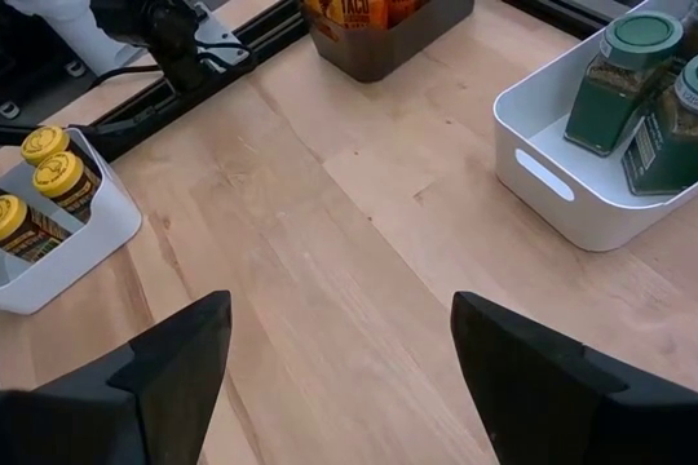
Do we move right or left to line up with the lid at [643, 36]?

Right.

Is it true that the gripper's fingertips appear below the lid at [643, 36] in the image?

Yes.

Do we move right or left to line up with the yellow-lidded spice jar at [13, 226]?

Left.

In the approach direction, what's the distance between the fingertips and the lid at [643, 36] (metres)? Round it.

About 0.22 metres, forward only.

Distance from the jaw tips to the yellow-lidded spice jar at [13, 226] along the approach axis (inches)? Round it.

Approximately 11 inches.

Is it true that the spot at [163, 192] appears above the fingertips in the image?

Yes.

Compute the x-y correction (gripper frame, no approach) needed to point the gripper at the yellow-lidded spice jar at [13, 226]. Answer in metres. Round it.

The gripper should go 0.29 metres left and 0.08 metres down.

